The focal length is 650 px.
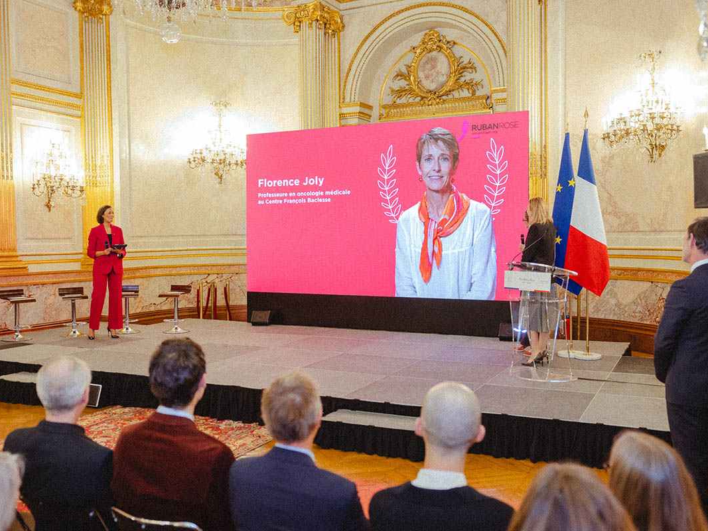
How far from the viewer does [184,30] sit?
10.6 m

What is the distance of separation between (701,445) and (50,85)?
8.99 metres

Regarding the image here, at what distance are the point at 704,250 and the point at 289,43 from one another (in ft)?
29.8

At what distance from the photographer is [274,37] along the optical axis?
10.9 meters

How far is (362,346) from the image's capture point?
7046 millimetres

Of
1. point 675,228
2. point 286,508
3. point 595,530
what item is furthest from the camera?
point 675,228

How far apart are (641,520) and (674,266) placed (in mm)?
7025

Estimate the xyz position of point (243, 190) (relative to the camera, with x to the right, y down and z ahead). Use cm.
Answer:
(-188, -127, 1110)

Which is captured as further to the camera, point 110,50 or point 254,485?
point 110,50

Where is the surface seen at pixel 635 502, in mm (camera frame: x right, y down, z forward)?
(607, 512, 1401)

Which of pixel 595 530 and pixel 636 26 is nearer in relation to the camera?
pixel 595 530

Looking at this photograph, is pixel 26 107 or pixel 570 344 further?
pixel 26 107

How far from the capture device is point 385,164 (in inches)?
318

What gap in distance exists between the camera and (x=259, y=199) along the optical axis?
9.05 m

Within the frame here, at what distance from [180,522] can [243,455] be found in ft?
8.21

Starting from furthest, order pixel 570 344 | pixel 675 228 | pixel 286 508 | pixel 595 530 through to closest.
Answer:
pixel 675 228 > pixel 570 344 > pixel 286 508 > pixel 595 530

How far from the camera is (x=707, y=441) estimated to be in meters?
2.93

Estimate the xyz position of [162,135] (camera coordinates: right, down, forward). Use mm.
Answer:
(-3054, -2074, 10469)

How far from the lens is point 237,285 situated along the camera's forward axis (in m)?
11.0

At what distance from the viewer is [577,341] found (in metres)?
7.22

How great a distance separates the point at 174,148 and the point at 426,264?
5086 mm

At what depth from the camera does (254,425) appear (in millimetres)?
5194

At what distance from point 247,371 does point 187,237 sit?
17.9ft
